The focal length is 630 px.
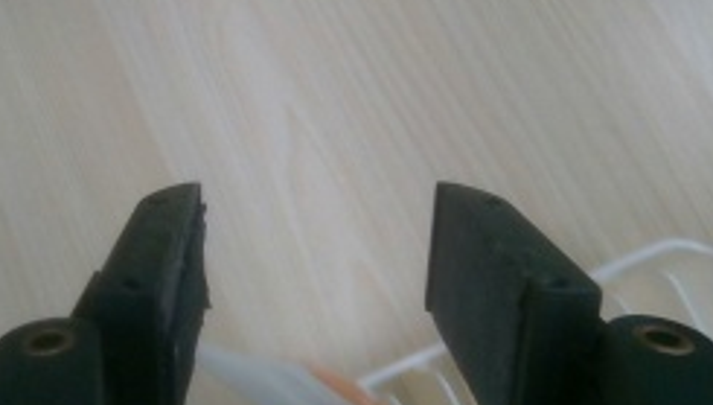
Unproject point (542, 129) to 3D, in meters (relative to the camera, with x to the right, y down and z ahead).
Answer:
(0.098, -0.039, 0.357)

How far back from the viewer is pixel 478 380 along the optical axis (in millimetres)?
89

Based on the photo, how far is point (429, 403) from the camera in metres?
0.305

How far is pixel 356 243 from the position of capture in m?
0.319

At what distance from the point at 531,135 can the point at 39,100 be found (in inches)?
10.19

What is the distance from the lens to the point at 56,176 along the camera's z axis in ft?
0.968

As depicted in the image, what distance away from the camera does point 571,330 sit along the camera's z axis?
0.077 m

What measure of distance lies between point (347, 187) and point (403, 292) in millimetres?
59

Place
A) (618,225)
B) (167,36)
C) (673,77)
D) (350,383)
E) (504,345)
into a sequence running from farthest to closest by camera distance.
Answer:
(673,77) → (618,225) → (167,36) → (350,383) → (504,345)

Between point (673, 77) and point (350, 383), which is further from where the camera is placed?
point (673, 77)

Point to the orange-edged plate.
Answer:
[330, 403]

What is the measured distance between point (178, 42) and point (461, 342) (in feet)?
0.908

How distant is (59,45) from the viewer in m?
0.311

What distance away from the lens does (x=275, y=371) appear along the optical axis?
0.948 feet

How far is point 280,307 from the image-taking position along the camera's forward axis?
30.3 centimetres

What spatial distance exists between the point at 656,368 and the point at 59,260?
276 millimetres

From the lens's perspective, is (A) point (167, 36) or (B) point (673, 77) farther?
(B) point (673, 77)

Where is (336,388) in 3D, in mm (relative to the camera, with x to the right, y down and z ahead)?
(-10, 85, 291)
